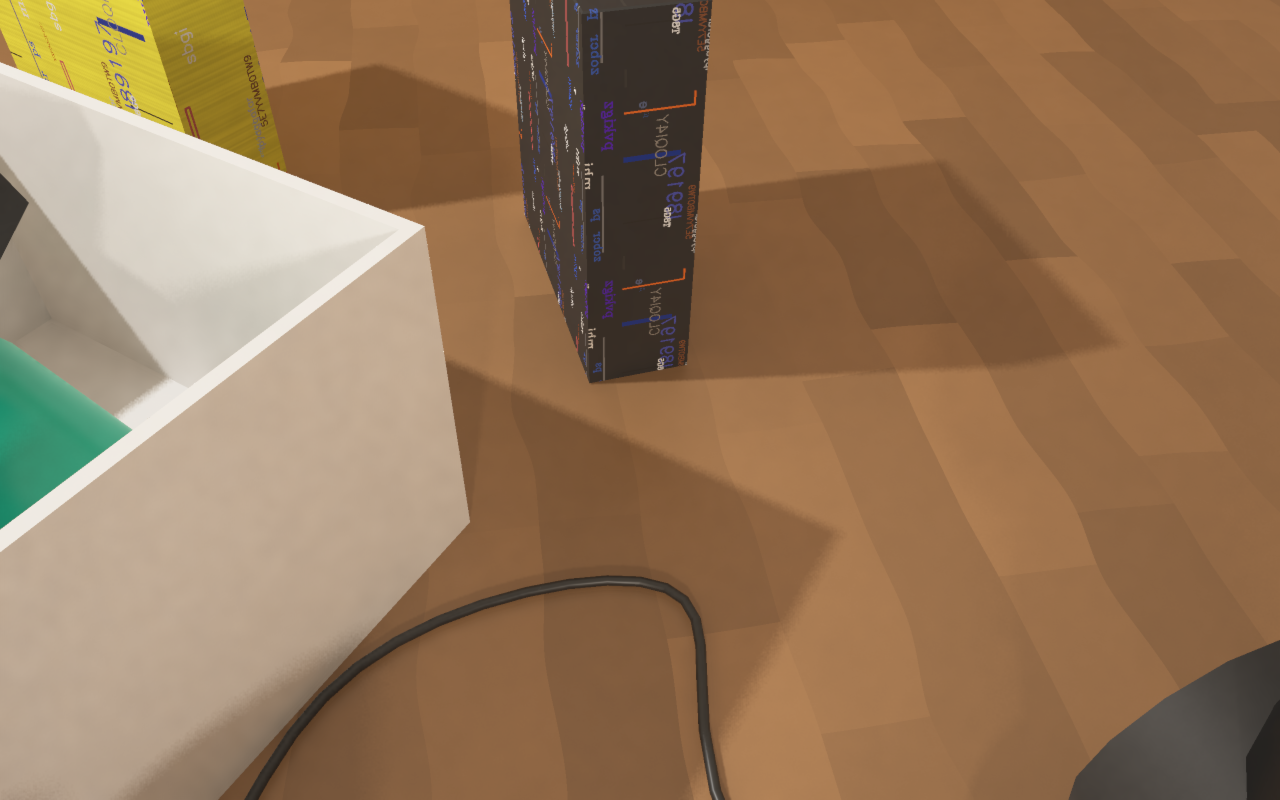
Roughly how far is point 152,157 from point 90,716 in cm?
23.0

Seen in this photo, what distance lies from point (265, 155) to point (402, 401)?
0.34 metres

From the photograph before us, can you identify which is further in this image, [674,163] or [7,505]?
[674,163]

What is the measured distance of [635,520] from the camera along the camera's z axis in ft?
1.61

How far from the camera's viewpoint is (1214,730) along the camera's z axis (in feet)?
0.80

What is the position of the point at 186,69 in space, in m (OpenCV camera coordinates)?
(-0.260, -0.190, 0.583)

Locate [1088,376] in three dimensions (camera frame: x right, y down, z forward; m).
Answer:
(0.252, -0.013, 0.571)

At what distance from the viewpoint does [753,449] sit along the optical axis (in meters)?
0.53

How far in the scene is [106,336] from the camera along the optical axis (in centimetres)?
56.0

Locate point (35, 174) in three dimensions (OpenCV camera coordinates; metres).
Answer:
(-0.289, -0.108, 0.487)

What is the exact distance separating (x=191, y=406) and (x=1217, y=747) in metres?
0.29

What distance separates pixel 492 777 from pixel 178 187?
27.5 centimetres

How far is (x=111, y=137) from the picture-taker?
0.43m

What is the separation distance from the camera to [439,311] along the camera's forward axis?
0.60m

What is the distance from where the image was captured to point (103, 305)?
21.15 inches

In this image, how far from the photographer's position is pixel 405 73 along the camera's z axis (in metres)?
0.81

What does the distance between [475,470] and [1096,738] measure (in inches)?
11.95

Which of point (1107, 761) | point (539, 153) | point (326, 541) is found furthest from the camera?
point (539, 153)

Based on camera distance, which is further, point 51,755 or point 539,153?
point 539,153

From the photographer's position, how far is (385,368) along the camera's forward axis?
14.99 inches

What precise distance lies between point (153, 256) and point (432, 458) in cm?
17.2

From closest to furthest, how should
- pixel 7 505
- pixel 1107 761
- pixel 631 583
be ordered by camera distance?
pixel 1107 761 < pixel 7 505 < pixel 631 583

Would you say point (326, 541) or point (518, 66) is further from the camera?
point (518, 66)
